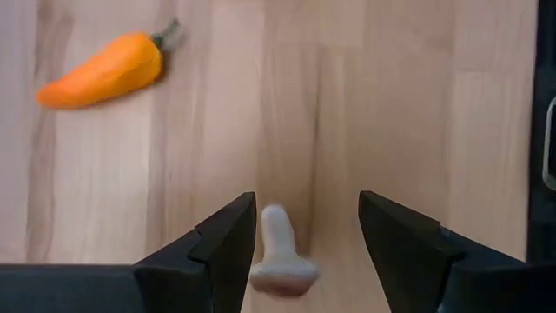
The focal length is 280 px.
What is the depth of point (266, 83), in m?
0.12
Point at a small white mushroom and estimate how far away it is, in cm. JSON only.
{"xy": [280, 256], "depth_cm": 11.5}
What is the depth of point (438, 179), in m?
0.13
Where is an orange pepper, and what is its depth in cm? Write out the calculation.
Pixel: (105, 70)
Opposite edges: (37, 96), (175, 45)
Apparent size = sqrt((175 - 37)^2 + (96 - 45)^2) = 147 px
Real size ≈ 5.7 cm
Depth = focal length * real size / apparent size = 280 * 5.7 / 147 = 10.9 cm
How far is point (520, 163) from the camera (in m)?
0.14
